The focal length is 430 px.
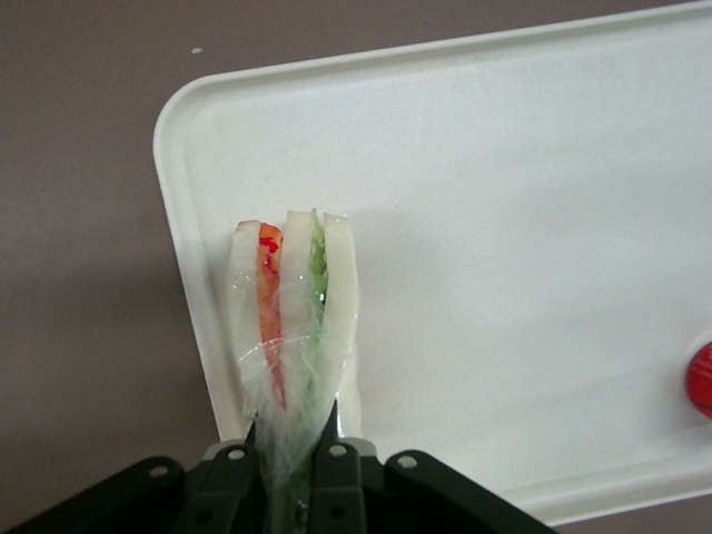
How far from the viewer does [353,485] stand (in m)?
0.098

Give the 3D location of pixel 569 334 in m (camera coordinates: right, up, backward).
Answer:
(0.120, -0.035, -0.246)

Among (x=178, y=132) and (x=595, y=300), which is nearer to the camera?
(x=178, y=132)

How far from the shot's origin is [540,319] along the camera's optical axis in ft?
0.798

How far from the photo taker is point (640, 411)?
0.256 m

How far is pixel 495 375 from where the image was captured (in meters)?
0.246

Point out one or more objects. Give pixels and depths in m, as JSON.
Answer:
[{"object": "tray", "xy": [534, 223], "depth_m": 0.236}, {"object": "sandwich", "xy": [297, 323], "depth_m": 0.131}]

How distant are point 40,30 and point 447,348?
258 millimetres

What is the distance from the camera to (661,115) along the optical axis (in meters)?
0.233

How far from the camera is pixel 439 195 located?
23.0 cm

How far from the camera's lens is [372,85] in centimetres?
22.0

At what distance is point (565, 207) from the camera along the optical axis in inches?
9.29

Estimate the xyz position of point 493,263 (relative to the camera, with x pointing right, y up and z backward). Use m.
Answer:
(0.074, 0.005, -0.237)

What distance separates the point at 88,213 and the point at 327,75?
0.460 ft

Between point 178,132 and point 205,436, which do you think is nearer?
point 178,132

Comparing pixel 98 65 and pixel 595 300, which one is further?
pixel 595 300

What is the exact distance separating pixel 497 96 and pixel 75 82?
0.695 ft
